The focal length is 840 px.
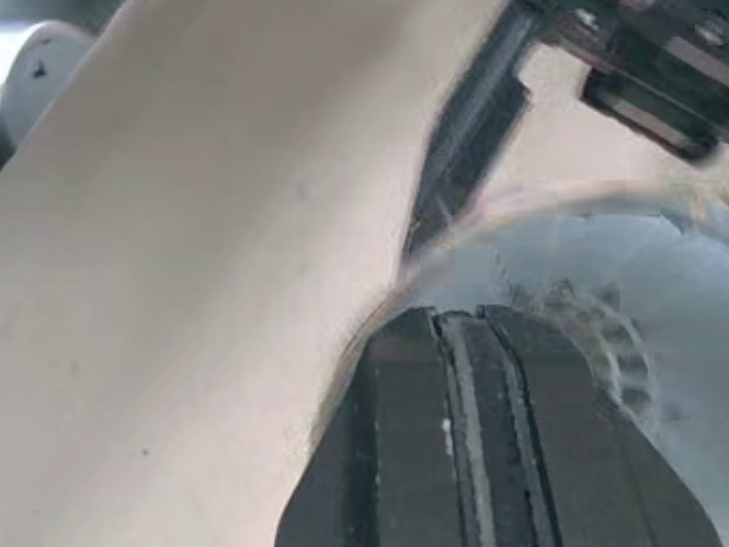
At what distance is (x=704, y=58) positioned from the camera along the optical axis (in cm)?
15.4

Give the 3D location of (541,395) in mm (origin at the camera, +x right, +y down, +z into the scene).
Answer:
(15, 10, 72)

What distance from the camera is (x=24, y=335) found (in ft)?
0.767

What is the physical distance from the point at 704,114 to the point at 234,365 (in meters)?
0.135

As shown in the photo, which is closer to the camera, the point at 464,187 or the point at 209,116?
the point at 464,187

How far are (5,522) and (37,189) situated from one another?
95mm

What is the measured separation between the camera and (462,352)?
79mm

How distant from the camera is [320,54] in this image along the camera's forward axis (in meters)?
0.272

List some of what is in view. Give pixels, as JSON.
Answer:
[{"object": "shuttlecock", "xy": [710, 359]}]

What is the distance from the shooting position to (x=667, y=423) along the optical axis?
0.116 m

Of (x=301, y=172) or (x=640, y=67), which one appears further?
(x=301, y=172)

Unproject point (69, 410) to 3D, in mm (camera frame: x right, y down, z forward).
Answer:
(-78, 36, 226)

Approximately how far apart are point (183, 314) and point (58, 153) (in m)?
0.066

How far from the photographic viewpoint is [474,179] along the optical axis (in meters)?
0.160

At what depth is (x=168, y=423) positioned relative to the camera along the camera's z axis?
0.739 feet

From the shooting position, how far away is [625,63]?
0.176 metres

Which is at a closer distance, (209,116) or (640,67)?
(640,67)

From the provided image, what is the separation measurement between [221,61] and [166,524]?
0.468 ft
